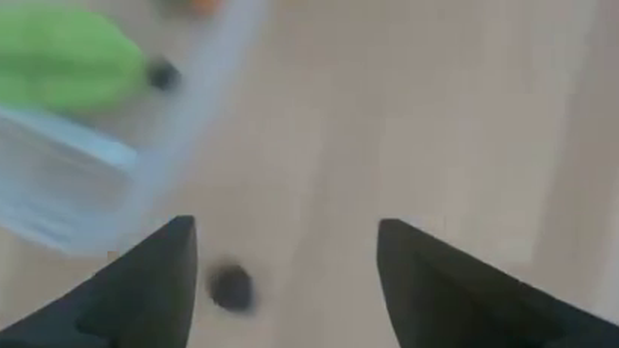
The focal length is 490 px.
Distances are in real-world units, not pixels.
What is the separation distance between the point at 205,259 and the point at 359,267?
0.284ft

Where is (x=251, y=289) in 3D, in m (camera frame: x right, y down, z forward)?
(-0.032, 0.062, 0.264)

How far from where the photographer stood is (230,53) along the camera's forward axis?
0.261 m

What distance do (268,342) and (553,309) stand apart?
216mm

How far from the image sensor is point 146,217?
0.249 meters

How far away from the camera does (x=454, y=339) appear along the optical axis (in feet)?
0.258

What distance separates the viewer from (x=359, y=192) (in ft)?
0.923

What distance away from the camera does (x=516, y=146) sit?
0.309m

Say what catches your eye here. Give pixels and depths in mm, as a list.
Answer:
- dark berry (233,288): 259 mm

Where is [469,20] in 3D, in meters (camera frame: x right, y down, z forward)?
(0.092, -0.090, 0.300)

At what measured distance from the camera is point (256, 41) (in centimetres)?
26.5

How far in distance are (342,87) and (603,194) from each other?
17.6cm

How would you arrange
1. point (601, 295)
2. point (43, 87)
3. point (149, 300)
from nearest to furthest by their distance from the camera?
1. point (149, 300)
2. point (43, 87)
3. point (601, 295)

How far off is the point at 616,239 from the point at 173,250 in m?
0.321

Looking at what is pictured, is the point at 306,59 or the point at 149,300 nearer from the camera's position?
the point at 149,300

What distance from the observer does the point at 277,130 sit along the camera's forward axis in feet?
0.880

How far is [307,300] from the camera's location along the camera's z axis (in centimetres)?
27.3

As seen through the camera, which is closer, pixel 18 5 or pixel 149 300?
pixel 149 300
